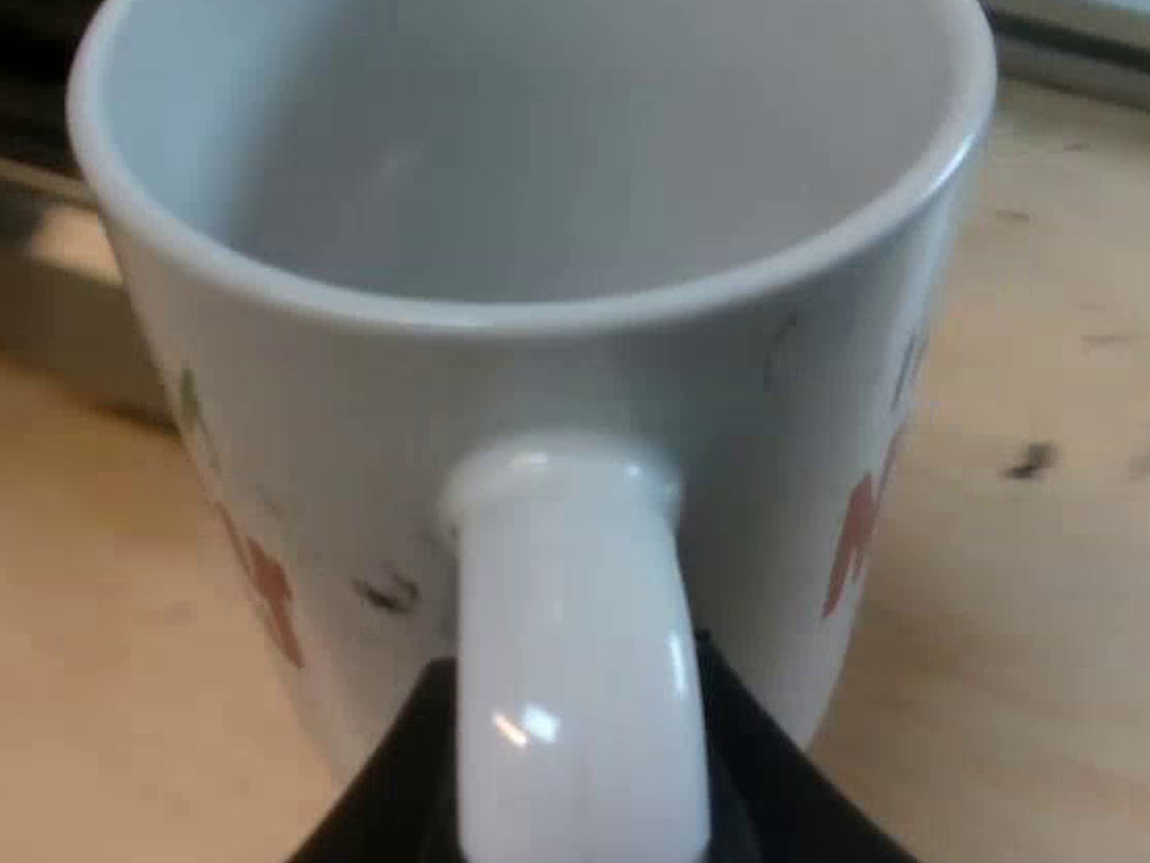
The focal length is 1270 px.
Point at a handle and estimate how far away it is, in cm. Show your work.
Pixel: (579, 693)
Opposite edges: (459, 692), (698, 680)
Apparent span = sqrt((698 - 459)^2 + (692 - 680)^2) = 239 px
True span: about 1.6 cm
Depth = focal length * true span / apparent span = 1270 * 1.6 / 239 = 8.5 cm
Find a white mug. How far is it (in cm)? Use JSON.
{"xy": [533, 248], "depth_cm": 17.2}
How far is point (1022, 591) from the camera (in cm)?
27.8
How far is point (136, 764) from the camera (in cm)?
25.5
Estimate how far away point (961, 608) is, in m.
0.275
